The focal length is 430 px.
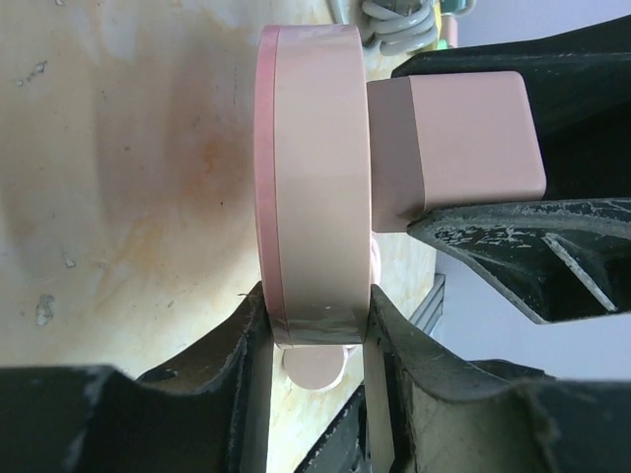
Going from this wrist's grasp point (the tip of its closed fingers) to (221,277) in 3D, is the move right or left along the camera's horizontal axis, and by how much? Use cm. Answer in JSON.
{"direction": "left", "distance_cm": 4.3}

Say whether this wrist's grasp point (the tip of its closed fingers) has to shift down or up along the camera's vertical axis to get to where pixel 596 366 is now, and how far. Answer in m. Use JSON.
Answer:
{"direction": "down", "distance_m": 0.184}

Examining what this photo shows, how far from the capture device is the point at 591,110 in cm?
13.9

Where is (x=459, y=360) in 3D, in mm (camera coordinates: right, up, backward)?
(28, -24, -82)

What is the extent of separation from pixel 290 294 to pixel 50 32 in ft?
0.311

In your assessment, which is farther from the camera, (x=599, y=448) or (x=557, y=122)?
(x=557, y=122)

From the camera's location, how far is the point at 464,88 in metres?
0.109

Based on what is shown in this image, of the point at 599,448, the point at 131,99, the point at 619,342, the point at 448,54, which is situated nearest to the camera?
the point at 599,448

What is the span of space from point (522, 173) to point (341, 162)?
43mm

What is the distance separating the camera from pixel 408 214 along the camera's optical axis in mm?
104

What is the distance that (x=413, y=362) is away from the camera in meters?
0.079

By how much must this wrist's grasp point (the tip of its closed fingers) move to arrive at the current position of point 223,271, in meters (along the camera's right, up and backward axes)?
(-0.043, 0.004, -0.042)

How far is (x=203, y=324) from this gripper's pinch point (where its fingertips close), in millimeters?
62

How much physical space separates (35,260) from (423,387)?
109 millimetres

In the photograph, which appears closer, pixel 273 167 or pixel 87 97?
pixel 273 167

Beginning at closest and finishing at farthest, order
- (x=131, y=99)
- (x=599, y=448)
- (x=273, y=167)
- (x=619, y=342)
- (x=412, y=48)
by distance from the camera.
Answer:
(x=599, y=448) < (x=273, y=167) < (x=131, y=99) < (x=412, y=48) < (x=619, y=342)

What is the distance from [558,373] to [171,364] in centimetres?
76.5

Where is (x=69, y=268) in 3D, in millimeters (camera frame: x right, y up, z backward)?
(-73, -9, -126)

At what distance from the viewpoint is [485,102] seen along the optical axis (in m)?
0.107

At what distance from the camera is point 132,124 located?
0.140m

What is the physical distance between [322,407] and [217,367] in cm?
25.8

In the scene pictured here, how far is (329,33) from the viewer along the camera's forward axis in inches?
4.34

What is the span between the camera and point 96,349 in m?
0.137

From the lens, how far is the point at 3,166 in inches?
4.21

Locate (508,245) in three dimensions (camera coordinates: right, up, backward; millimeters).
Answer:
(51, -3, -113)

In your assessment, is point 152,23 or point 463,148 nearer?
point 463,148

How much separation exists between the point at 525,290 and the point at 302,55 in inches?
3.89
